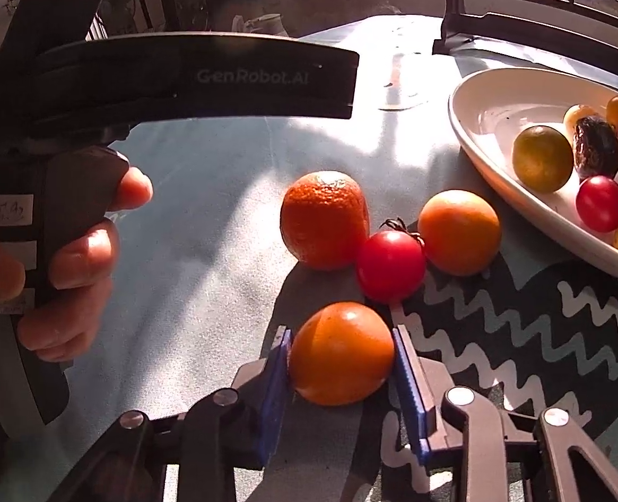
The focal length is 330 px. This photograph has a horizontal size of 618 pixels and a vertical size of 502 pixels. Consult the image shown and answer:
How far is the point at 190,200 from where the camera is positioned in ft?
0.747

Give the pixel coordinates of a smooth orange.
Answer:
(340, 358)

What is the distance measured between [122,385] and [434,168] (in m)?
0.224

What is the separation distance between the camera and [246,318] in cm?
15.2

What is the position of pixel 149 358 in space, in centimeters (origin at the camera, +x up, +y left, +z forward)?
(-5.4, 8.3, 14.8)

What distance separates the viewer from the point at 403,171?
0.655 ft

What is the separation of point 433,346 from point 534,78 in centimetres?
27.1

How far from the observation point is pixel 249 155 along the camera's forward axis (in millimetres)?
249

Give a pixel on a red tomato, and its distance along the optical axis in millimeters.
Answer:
[390, 265], 132 millimeters

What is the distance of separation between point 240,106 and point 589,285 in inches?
6.56

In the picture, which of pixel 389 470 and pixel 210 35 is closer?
pixel 210 35

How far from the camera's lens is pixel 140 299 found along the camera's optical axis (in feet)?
0.577

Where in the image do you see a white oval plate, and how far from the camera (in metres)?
(494, 116), 0.212 metres

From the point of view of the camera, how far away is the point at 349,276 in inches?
6.14

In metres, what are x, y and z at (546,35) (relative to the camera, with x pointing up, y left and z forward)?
(0.301, -0.314, 0.282)

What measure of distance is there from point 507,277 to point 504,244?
0.020 meters

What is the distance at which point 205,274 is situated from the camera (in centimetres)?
17.7

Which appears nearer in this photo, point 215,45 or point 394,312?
point 215,45

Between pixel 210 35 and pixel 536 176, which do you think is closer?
pixel 210 35

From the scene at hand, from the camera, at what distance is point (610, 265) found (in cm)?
9.4
